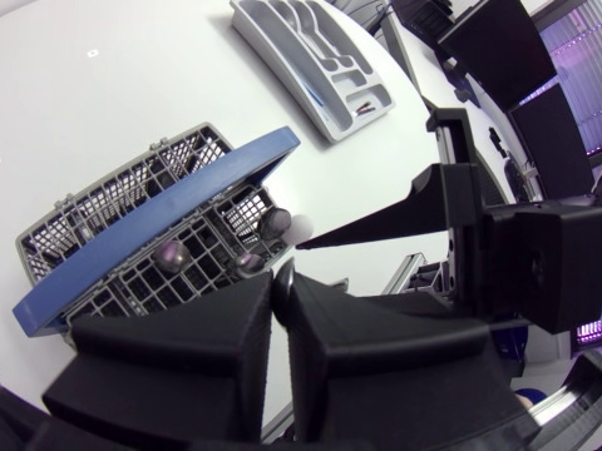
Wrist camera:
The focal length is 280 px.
**farther from camera: pixel (178, 281) or pixel (287, 44)?**
Pixel (287, 44) is further away.

**Length of the straight line joining pixel (88, 38) and the pale grey plastic drawer organizer seen at (311, 63)? A rough figure will do.**
Around 43 cm.

**Estimate the camera's range to the pale grey plastic drawer organizer seen at (311, 63). A rough figure will do.**
The depth is 49 cm.

**is pixel (127, 224) behind pixel (88, 38) depth-wise
(yes/no)**
No

**distance from pixel (385, 124) to pixel (127, 224)? A rough figure will do.**
Close to 64 cm.

